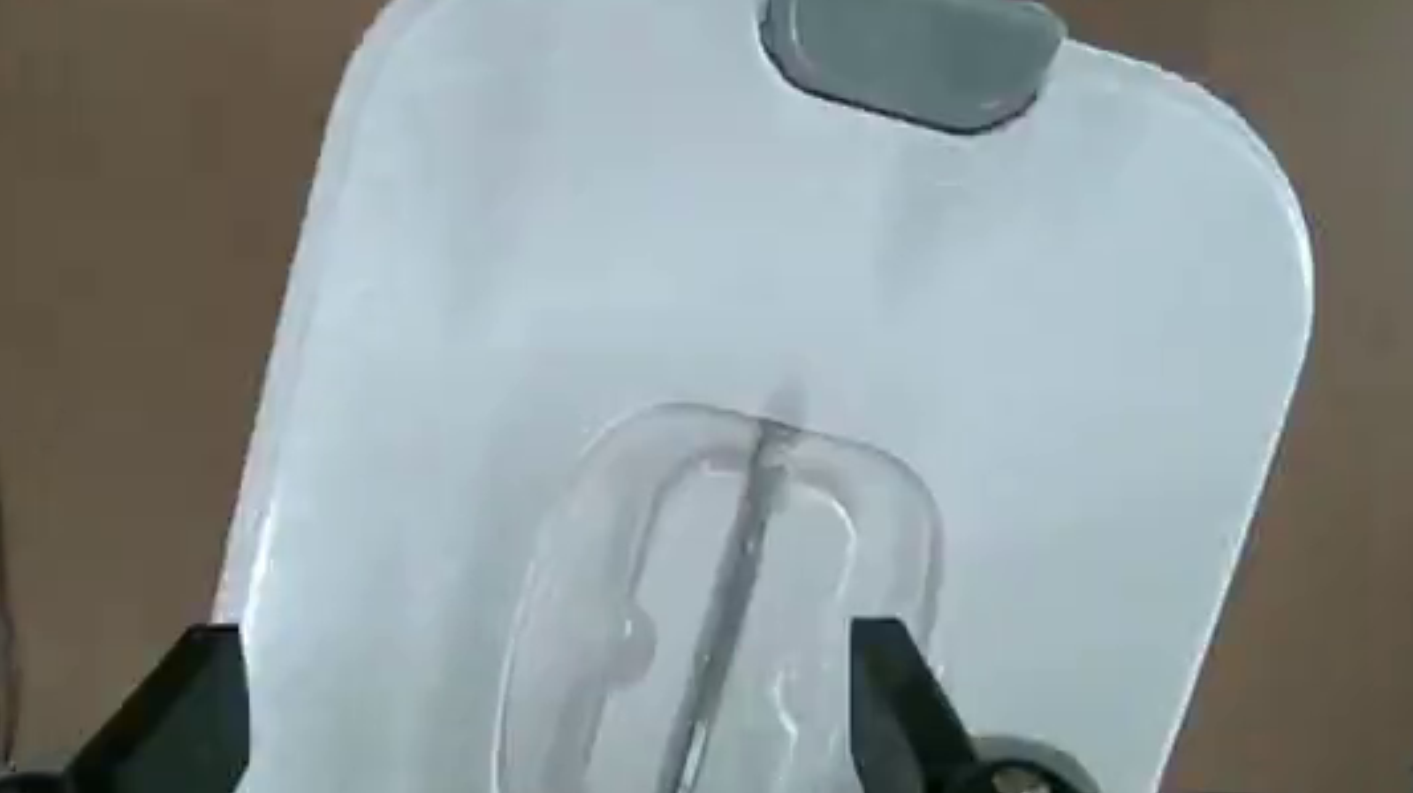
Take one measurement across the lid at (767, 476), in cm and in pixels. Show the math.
Real span ≈ 23.6 cm
Edge pixels: (269, 379), (1231, 568)
Apparent span = √((1231 − 269)² + (568 − 379)²) = 980 px
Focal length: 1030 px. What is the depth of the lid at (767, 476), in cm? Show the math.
Depth = focal length × real span / apparent span = 1030 × 23.6 / 980 = 24.8 cm
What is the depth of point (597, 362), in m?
0.24
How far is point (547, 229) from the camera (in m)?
0.23
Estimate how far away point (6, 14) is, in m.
0.36
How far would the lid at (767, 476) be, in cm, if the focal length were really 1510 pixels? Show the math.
Depth = focal length × real span / apparent span = 1510 × 23.6 / 980 = 36.4 cm
